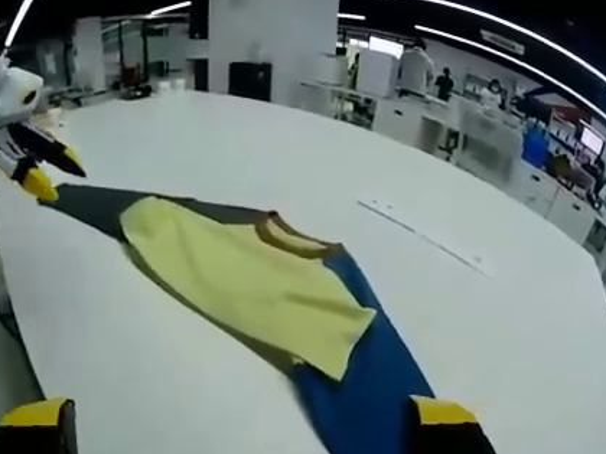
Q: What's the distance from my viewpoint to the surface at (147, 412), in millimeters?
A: 197 millimeters
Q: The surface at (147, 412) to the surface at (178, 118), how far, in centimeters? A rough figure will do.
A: 101 centimeters
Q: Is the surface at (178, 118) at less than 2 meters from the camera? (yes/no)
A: yes
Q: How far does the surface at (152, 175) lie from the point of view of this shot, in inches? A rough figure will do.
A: 23 inches
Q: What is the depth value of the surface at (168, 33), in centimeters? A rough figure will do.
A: 499 centimeters
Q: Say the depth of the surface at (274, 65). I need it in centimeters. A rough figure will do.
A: 269 centimeters
